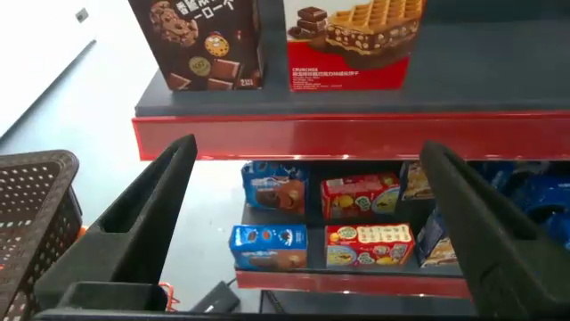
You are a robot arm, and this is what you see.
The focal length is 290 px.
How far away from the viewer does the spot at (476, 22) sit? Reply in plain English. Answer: In this image, the depth of the spot at (476, 22) is roughly 31.0 centimeters.
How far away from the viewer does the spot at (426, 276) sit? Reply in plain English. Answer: In this image, the depth of the spot at (426, 276) is roughly 52.7 centimeters.
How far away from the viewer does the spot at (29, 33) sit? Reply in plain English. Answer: In this image, the depth of the spot at (29, 33) is roughly 175.5 centimeters.
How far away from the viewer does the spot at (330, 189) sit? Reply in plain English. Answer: In this image, the depth of the spot at (330, 189) is roughly 56.9 centimeters.
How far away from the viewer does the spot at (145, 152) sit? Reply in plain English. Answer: In this image, the depth of the spot at (145, 152) is roughly 26.2 centimeters.
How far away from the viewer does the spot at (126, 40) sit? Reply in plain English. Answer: In this image, the depth of the spot at (126, 40) is roughly 222.0 centimeters.
